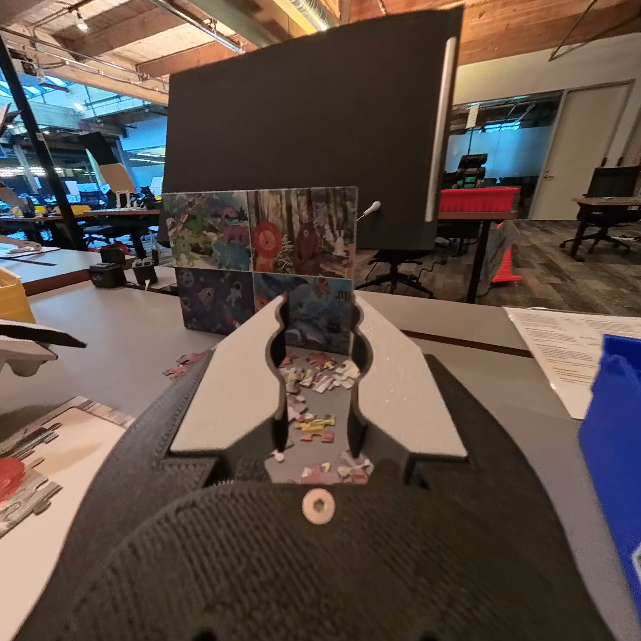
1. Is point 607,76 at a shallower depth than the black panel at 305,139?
No.
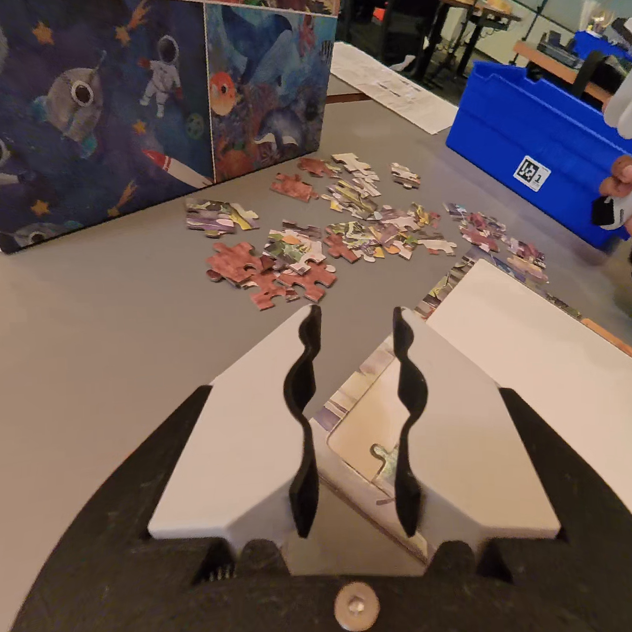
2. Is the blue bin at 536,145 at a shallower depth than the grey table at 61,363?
No.
